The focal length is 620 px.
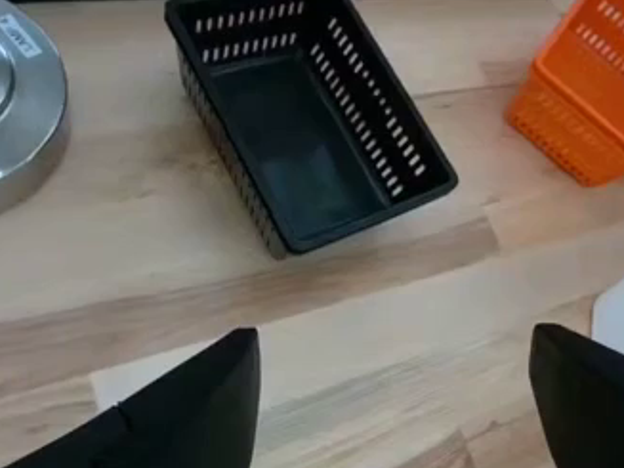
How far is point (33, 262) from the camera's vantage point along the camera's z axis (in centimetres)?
31.8

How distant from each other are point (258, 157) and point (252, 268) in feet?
0.234

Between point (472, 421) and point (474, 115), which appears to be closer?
point (472, 421)

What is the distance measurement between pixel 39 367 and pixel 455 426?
22.7cm

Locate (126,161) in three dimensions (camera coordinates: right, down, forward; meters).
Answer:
(-0.105, -0.041, 0.356)

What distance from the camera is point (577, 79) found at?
0.512 meters

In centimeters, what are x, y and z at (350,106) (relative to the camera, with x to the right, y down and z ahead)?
(2.5, -8.2, 39.6)

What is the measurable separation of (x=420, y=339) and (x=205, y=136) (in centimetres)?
17.9

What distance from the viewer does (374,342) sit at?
361 mm

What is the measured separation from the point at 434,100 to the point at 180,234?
218 mm

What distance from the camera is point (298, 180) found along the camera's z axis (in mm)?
383

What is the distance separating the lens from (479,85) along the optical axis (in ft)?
1.560

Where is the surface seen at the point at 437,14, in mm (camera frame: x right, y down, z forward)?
(101, -175, 491)

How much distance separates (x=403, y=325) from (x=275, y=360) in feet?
0.274

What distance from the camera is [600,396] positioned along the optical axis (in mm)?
80

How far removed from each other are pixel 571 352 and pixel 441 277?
308 mm

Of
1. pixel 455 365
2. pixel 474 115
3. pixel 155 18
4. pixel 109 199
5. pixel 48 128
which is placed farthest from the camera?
pixel 474 115

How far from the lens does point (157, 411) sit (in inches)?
2.86

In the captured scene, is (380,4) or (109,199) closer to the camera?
(109,199)

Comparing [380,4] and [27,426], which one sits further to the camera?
[380,4]

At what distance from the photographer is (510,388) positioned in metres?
0.379

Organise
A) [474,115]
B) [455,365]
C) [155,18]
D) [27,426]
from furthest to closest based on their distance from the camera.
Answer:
1. [474,115]
2. [155,18]
3. [455,365]
4. [27,426]

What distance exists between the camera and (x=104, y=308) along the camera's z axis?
0.320m
